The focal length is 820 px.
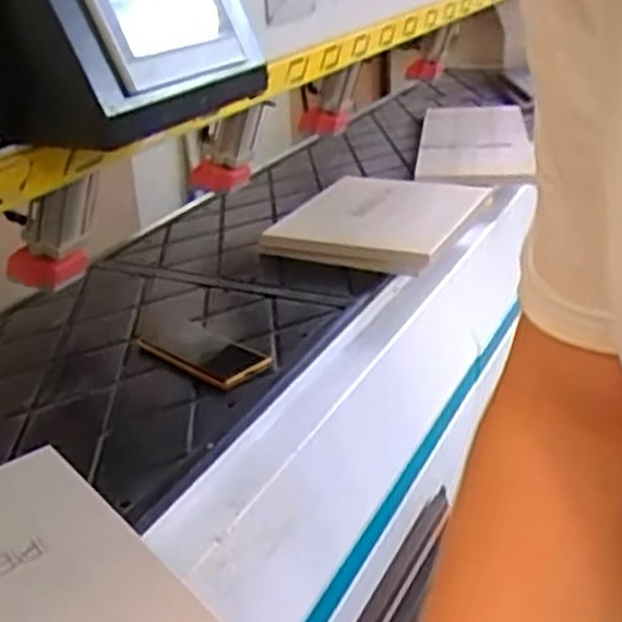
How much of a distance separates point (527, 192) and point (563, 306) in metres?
1.281

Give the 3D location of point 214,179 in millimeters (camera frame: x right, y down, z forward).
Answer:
(-161, -217, 1367)

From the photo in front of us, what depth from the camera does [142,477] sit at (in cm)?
75.1

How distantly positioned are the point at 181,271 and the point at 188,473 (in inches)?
20.77

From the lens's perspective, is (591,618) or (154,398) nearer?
(591,618)

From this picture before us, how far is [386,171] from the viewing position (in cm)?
172.3

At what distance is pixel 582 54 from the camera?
0.295m

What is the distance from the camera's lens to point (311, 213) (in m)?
1.389

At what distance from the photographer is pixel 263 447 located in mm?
859

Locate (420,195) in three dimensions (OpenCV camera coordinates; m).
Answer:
(0.181, -0.190, 1.395)

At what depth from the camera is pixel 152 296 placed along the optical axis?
114.9 cm

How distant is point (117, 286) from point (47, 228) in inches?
8.08

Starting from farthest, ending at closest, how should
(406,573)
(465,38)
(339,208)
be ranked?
(465,38) > (339,208) > (406,573)

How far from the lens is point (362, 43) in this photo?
144.9cm

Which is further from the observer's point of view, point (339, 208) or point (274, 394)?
point (339, 208)

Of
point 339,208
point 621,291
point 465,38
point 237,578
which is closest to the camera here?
point 621,291

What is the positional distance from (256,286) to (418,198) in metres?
0.372

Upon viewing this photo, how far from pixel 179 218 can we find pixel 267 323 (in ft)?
1.605

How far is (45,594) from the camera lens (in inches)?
23.81

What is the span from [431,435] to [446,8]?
1.113 metres

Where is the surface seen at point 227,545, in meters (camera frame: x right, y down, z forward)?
(-0.075, 0.212, 0.734)

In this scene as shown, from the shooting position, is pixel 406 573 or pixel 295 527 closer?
pixel 295 527

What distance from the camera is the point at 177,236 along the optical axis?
1.382m
